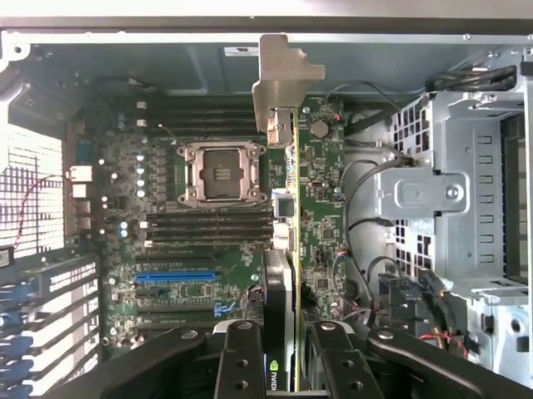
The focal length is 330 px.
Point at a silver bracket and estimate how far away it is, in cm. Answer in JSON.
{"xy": [410, 193], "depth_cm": 30.8}
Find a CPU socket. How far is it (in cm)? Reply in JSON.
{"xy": [222, 168], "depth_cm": 37.8}
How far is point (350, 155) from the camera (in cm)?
40.0
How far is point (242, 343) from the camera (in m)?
0.094
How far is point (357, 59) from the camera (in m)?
0.285
